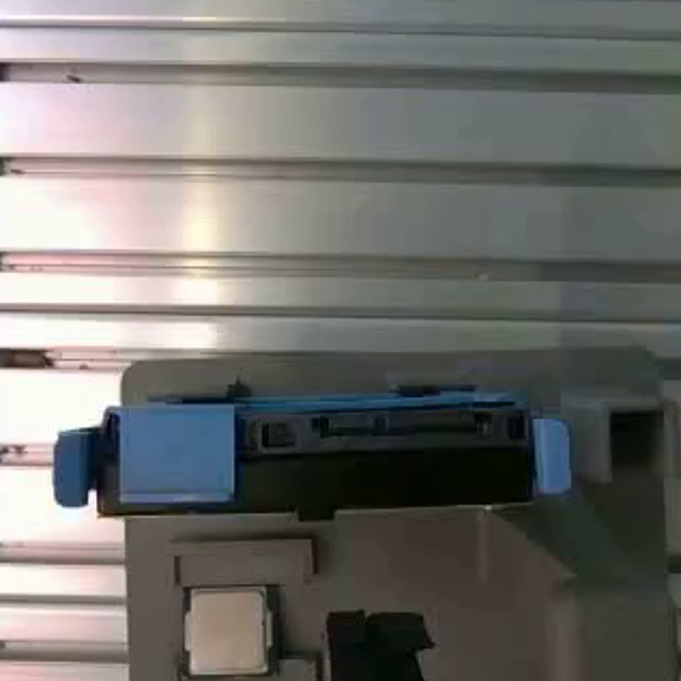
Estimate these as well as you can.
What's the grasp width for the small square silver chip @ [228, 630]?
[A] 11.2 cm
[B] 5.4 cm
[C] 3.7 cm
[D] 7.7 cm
[C]
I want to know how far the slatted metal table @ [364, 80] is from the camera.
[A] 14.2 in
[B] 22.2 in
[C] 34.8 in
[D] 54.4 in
[A]
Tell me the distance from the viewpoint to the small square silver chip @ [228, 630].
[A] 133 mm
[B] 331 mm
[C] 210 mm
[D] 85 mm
[B]
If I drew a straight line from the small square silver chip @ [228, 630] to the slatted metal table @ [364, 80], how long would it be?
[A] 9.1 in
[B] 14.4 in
[A]
